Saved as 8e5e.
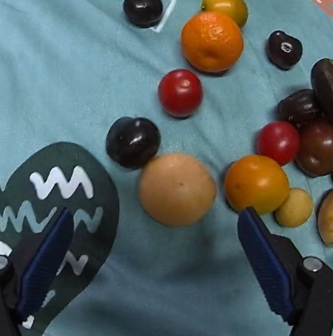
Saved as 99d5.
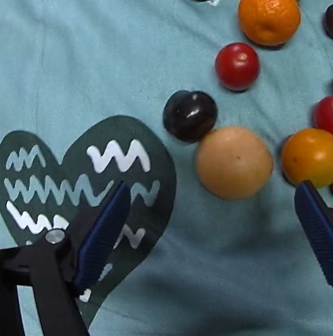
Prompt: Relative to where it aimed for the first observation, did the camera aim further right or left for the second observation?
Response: left

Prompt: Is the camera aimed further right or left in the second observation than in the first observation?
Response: left

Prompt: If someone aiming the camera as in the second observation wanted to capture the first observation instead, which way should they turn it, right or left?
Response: right

